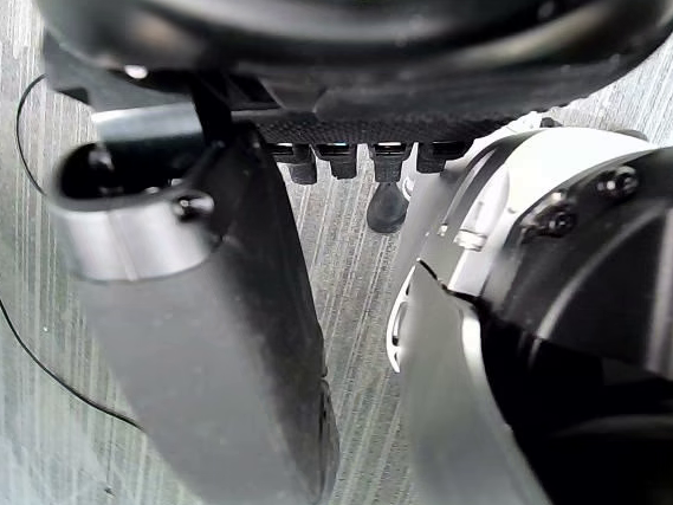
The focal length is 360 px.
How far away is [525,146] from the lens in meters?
0.11

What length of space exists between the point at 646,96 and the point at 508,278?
62.0cm

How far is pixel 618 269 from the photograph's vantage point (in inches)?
2.85

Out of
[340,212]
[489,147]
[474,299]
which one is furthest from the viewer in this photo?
[340,212]

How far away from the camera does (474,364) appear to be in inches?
3.04

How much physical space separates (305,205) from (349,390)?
14.61 inches

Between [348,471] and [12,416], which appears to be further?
[12,416]

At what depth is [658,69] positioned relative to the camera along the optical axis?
48.1cm

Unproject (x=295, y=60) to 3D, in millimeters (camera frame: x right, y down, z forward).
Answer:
(-5, -24, 45)

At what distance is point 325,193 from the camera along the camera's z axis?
2.062 feet

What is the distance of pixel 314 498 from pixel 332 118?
2.98 inches

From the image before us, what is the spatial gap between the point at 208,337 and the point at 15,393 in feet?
3.87

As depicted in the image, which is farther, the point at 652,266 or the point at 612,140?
the point at 612,140

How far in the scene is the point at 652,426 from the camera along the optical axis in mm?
62

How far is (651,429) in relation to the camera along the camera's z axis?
62 millimetres

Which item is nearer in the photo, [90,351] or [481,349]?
[481,349]

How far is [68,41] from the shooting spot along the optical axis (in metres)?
0.05

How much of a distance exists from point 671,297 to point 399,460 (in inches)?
30.22

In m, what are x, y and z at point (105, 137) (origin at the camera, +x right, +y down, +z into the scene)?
(-0.033, -0.016, 0.053)

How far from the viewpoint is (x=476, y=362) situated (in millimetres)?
78

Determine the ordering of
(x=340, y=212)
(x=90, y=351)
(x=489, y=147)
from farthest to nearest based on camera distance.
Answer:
(x=90, y=351)
(x=340, y=212)
(x=489, y=147)

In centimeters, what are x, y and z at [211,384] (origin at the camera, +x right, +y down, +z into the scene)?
(-1.9, 2.0, 5.5)

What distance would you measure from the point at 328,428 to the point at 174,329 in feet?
0.17
